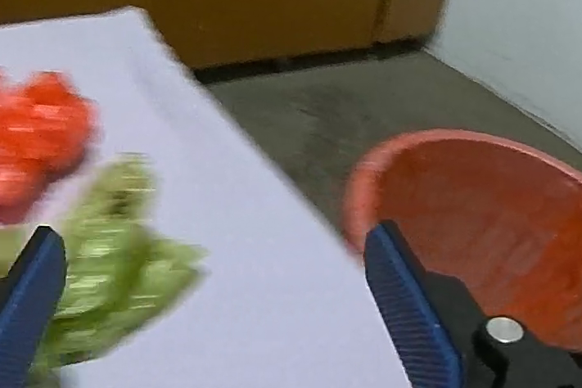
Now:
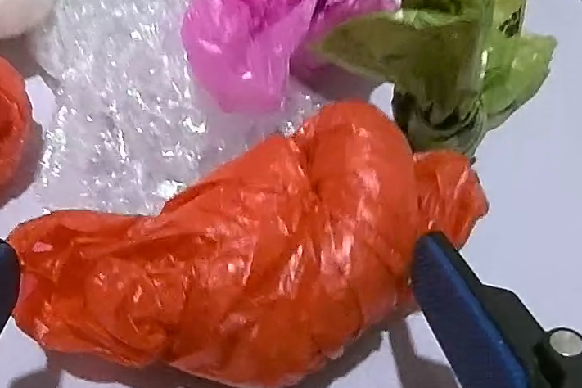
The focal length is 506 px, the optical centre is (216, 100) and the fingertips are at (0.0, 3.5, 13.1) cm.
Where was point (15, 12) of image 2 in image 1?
out of view
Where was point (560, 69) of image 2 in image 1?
[215, 270]
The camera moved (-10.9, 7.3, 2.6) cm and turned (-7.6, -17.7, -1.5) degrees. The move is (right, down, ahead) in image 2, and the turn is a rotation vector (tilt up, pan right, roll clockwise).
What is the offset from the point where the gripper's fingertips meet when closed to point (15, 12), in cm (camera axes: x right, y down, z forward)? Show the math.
Match in image 1: out of view, so can't triangulate
Depth by eye ≈ 21.9 cm
Right of the camera ≈ -9.3 cm
Down from the camera ≈ -4.1 cm
Offset = (right, down, depth) - fingertips = (-9.3, -4.1, 21.9) - (0.0, 3.5, 13.1) = (-9.3, -7.6, 8.8) cm
Would closing now pinch that exact spot? no
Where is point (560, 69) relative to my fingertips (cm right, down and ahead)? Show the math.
Match in image 1: (215, 270)
Lens distortion: too large to triangulate
Depth by eye ≈ 22.8 cm
Right of the camera ≈ 18.6 cm
Down from the camera ≈ -1.7 cm
Offset = (right, down, depth) - fingertips = (18.6, -1.7, 22.8) - (0.0, 3.5, 13.1) = (18.6, -5.2, 9.7) cm
Would closing now pinch that exact spot? no
